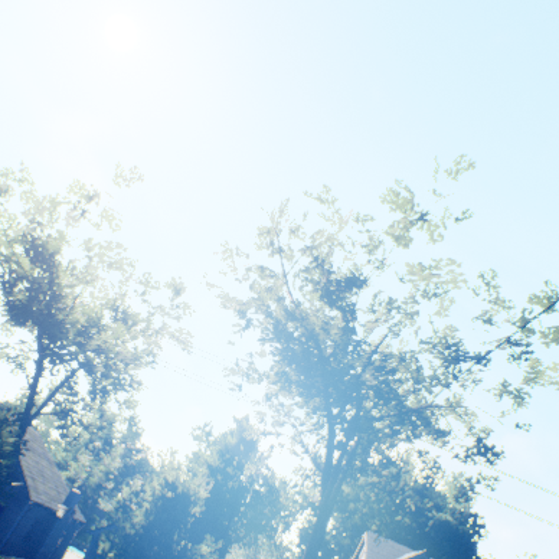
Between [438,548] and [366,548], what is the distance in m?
35.9

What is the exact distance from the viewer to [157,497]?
47.4 feet

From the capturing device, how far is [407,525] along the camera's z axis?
213 ft

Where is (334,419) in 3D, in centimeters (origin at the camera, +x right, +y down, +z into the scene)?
(269, 715, 2250)

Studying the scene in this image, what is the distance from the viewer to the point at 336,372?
19211 millimetres

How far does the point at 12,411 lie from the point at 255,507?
45568 millimetres

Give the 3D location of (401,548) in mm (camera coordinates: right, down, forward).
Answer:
(9470, 21191, 34135)

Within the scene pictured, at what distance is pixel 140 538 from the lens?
13.9m

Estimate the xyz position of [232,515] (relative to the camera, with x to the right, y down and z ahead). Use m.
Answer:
(-6.08, 30.22, 54.50)

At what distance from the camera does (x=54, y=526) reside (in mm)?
28344

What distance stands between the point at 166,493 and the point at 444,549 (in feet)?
221

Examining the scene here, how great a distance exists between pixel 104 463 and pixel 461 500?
182ft

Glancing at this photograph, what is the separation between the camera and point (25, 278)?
19.3 metres

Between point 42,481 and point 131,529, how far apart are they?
19.0 m

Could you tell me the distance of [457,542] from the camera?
61942 mm

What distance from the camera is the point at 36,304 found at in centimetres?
2108

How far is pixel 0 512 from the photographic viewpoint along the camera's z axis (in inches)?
1003
